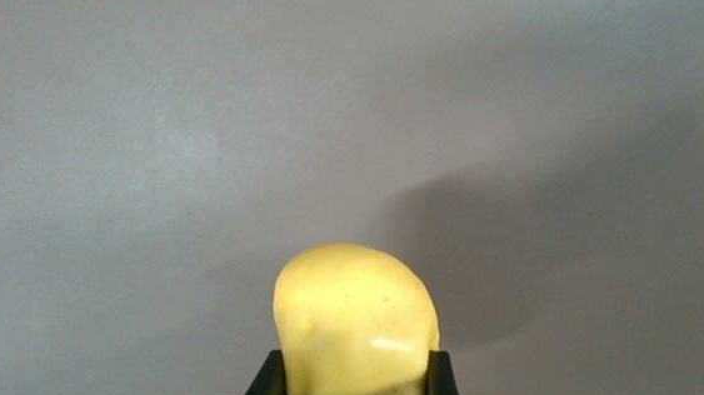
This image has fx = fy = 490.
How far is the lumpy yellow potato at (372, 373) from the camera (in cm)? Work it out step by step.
Actual span ≈ 4.3 cm
Opposite edges: (285, 373), (425, 373)
Span in pixels = 425 - 285 = 140 px
Distance from the camera = focal length × actual span / span in pixels = 490 × 4.3 / 140 = 15.1 cm
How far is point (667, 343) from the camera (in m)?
0.264
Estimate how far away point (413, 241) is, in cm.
25.6
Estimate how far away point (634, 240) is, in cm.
25.1
